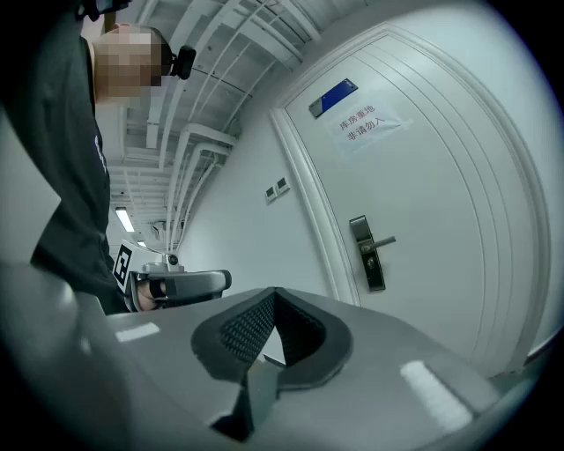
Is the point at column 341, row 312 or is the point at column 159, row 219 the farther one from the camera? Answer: The point at column 159, row 219.
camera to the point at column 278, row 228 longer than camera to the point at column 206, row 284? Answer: Yep.
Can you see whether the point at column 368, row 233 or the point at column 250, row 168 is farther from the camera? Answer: The point at column 250, row 168.
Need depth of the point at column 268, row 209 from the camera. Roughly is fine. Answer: 35 inches.
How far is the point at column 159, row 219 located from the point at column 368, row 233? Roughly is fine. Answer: 145 inches.
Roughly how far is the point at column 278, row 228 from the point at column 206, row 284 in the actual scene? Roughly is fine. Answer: 28 inches.
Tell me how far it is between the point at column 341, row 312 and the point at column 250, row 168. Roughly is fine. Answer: 44 inches.
